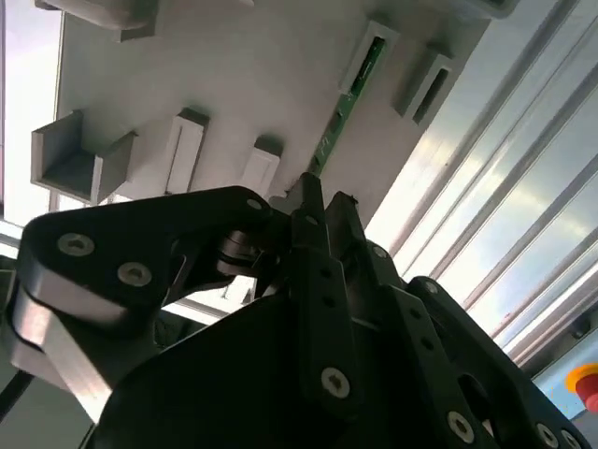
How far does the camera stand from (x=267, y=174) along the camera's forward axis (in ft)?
0.74

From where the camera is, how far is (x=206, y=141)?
0.743 ft

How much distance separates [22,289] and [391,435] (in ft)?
0.25

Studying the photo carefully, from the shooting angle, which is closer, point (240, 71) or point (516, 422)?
point (516, 422)

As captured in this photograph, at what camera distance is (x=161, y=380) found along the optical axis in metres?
0.06

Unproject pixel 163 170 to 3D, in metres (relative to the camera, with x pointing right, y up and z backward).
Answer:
(-0.083, 0.032, -0.229)

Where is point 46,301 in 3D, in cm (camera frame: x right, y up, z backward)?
(-4.7, -1.5, -6.9)

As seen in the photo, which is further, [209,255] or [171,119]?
[171,119]

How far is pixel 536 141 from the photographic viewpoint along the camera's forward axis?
22.3 centimetres

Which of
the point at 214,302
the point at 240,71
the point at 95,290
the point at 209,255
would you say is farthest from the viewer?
the point at 214,302

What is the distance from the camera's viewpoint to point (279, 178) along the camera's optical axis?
23.6cm

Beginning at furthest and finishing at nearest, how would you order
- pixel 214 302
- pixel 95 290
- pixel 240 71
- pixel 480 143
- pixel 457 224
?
pixel 214 302 → pixel 457 224 → pixel 480 143 → pixel 240 71 → pixel 95 290

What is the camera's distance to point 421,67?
191mm

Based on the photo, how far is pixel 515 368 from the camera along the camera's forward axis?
9.8 cm

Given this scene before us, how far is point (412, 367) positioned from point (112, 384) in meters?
0.06

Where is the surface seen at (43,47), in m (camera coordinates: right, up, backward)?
(-0.146, 0.100, -0.210)

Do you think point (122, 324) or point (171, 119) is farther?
point (171, 119)

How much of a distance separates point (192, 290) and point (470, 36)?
188 mm

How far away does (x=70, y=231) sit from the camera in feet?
0.25

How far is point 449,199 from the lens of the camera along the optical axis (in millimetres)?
246

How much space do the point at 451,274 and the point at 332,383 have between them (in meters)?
0.24

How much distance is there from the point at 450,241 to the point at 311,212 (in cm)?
17.2

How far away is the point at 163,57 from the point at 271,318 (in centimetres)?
17.8
